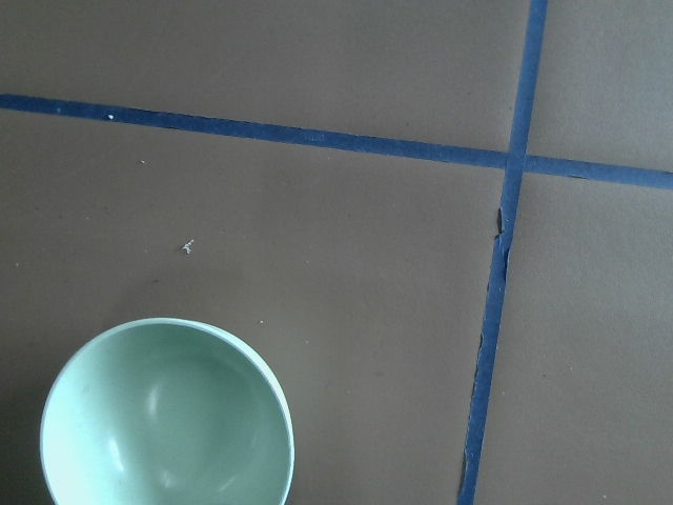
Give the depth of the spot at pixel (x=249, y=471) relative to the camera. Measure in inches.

11.0 in

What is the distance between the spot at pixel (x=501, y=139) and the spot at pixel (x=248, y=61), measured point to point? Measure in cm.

15.9 cm

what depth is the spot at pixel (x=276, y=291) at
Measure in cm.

30.0 cm

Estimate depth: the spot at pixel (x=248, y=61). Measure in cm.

29.7 cm

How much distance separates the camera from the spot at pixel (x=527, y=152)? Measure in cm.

28.6 cm

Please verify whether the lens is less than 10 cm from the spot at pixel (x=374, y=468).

No

